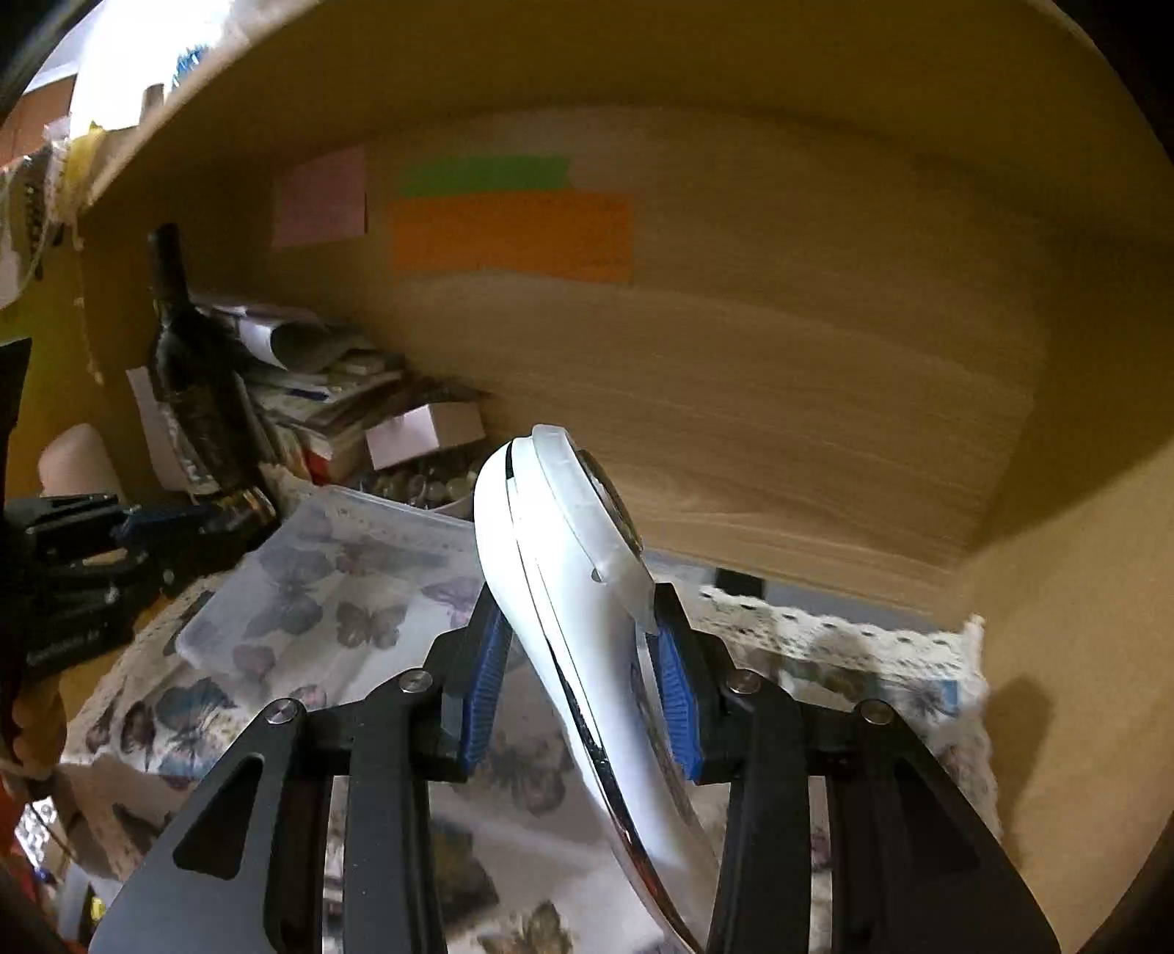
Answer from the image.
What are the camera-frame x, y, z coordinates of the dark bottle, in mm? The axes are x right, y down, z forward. (-282, -77, 240)
